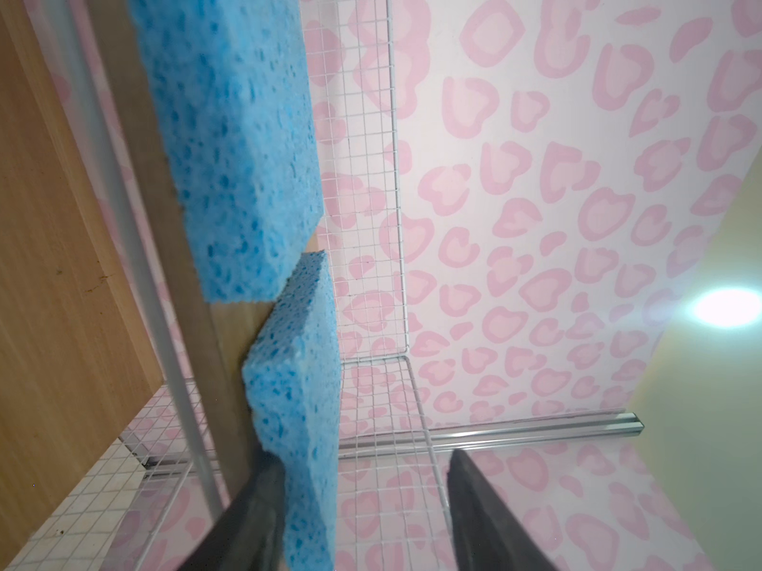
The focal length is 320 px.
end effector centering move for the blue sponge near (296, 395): 16 millimetres to the left / 26 millimetres up
